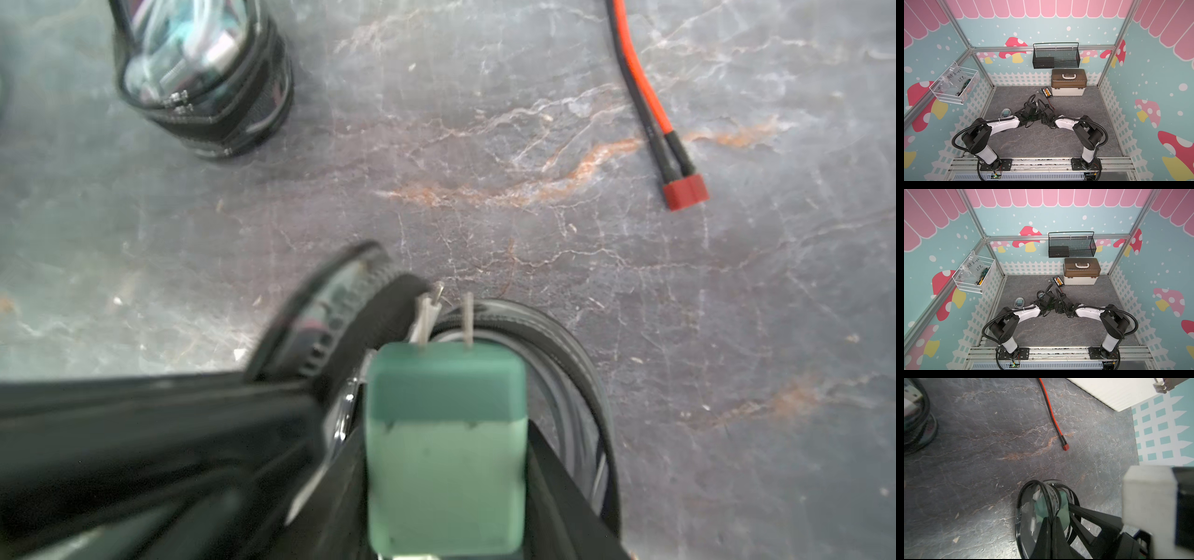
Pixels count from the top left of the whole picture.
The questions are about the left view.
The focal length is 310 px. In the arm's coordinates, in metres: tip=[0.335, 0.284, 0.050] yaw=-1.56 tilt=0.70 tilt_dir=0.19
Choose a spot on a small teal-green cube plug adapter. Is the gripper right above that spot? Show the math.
Small teal-green cube plug adapter: pixel (446, 484)
Where the gripper would land: (442, 449)
Error right in the picture ≈ 0.003 m
Error up in the picture ≈ -0.001 m
Picture right, in the arm's axes = (cos(yaw), sin(yaw)) = (cos(-1.56), sin(-1.56)) = (0.011, -1.000)
Picture up, in the arm's axes = (-sin(yaw), cos(yaw)) = (1.000, 0.011)
Move = error right × picture right + error up × picture up = 0.003 × (0.011, -1.000) + (-0.001) × (1.000, 0.011) = (-0.001, -0.003) m
New position = tip + move = (0.335, 0.284) + (-0.001, -0.003) = (0.334, 0.281) m
Length of the move = √((-0.001)² + (-0.003)²) = 0.003 m
Lined up (within 0.02 m)? 0.003 < 0.02, so yes
